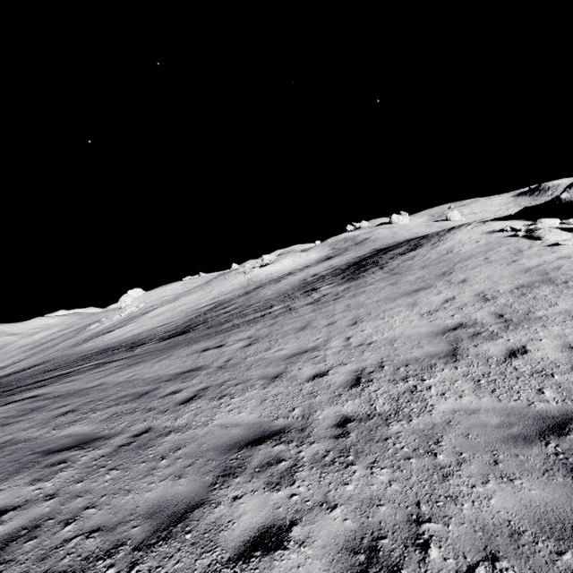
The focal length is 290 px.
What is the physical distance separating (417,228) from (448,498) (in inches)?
2106

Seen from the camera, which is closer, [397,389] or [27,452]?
[397,389]

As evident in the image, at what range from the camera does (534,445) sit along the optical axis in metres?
3.52

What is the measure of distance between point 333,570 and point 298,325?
30.8 ft

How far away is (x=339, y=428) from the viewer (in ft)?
15.4

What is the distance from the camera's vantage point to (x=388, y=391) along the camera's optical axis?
5.47 meters

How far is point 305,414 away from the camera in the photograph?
5.37 m

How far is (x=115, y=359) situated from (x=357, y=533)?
57.1ft

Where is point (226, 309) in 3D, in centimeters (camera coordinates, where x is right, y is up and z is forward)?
(-562, -212, 2664)

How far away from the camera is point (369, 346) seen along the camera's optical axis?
26.1ft

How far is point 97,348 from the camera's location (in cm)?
2658

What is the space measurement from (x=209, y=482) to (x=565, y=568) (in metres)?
3.64

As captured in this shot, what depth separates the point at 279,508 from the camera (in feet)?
10.8

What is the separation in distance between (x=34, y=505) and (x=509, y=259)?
16.2m

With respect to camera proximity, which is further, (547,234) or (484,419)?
(547,234)

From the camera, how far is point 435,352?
662cm

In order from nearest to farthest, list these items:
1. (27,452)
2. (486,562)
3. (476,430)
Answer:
(486,562) < (476,430) < (27,452)

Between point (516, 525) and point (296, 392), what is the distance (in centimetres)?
412

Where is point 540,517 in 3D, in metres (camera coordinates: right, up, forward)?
(2.31, -2.11, 2.61)

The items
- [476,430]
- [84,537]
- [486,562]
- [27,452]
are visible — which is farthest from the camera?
[27,452]

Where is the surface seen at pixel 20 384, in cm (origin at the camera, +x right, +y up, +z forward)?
(-1426, -525, 1534)

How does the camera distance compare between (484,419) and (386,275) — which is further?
(386,275)

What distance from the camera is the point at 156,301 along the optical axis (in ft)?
163
